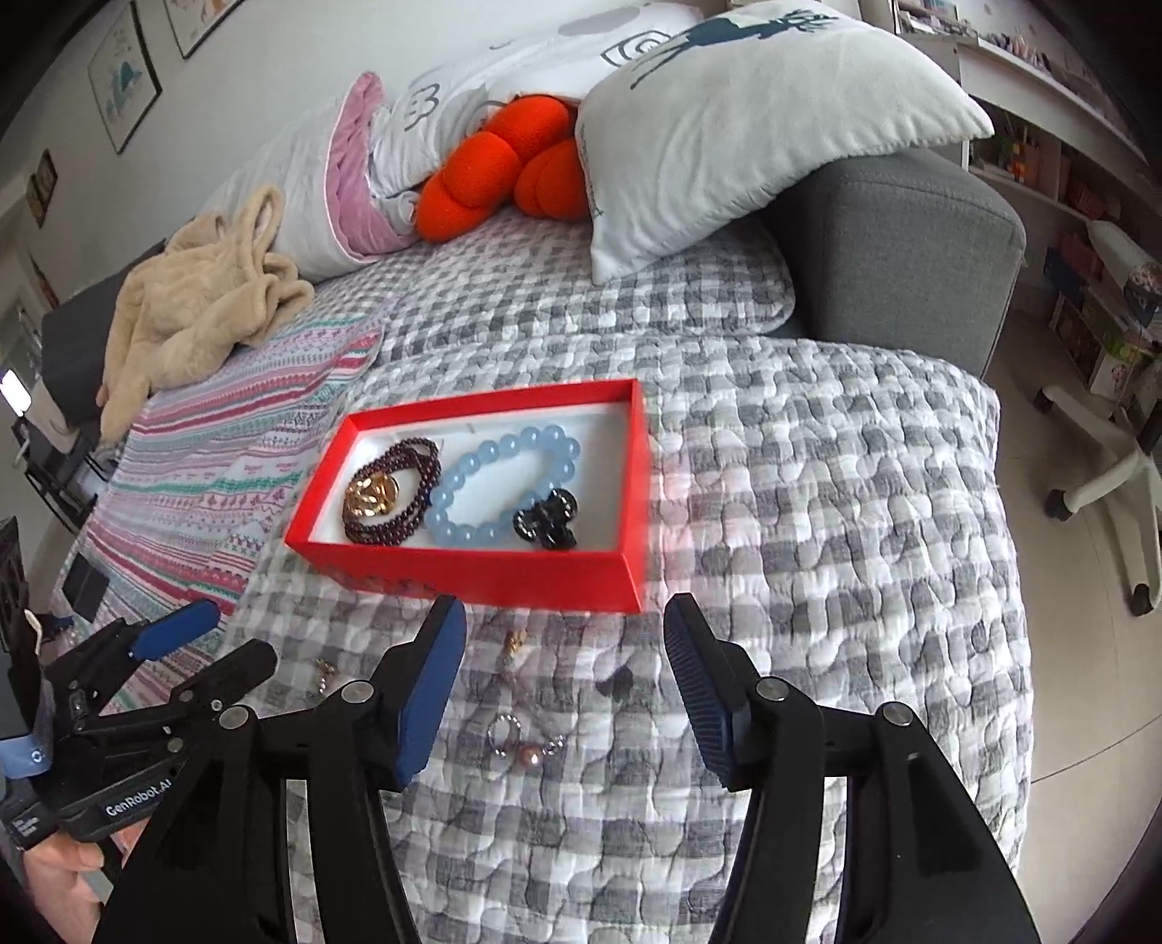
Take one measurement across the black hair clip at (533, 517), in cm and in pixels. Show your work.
True size ≈ 2.3 cm
Edge pixels: (513, 517), (572, 519)
Size in the image = √((572 − 513)² + (519 − 517)²) = 59 px
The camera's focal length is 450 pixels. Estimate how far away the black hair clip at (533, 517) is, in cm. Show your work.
Distance from the camera = focal length × true size / size in the image = 450 × 2.3 / 59 = 17.5 cm
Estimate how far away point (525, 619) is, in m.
0.209
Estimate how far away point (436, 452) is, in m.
0.232
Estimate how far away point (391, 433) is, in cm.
25.2
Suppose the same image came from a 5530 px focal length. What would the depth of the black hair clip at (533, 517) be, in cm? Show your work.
Distance from the camera = focal length × true size / size in the image = 5530 × 2.3 / 59 = 215.6 cm
